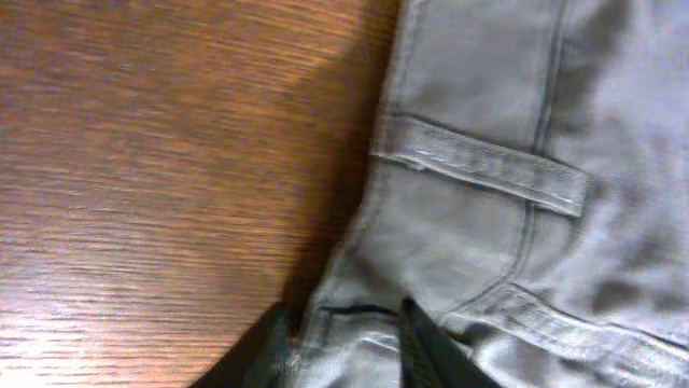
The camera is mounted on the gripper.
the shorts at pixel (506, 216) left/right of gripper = Right
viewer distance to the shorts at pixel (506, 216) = 10.5 centimetres
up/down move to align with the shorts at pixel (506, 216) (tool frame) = Up: 2.0 centimetres
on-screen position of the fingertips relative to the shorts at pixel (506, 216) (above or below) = Below
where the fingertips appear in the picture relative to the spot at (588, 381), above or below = Above
